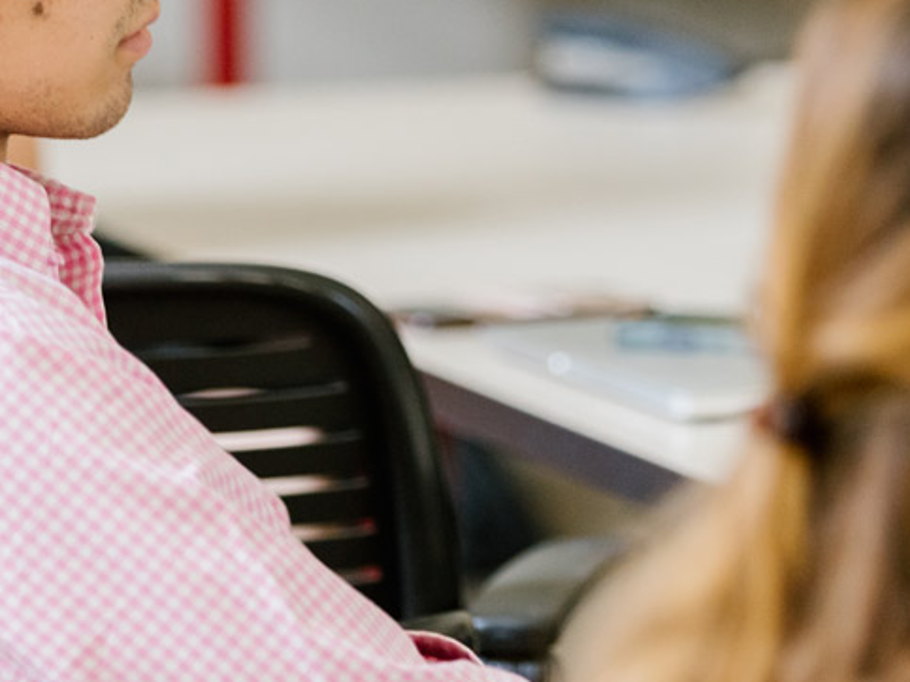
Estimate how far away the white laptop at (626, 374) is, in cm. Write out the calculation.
Opposite edges: (494, 347), (755, 349)
Actual size ≈ 14.2 cm
Apparent size = √((755 - 494)² + (349 - 347)²) = 261 px
Focal length ≈ 5570 px
Depth = focal length · actual size / apparent size = 5570 · 14.2 / 261 = 303.0 cm
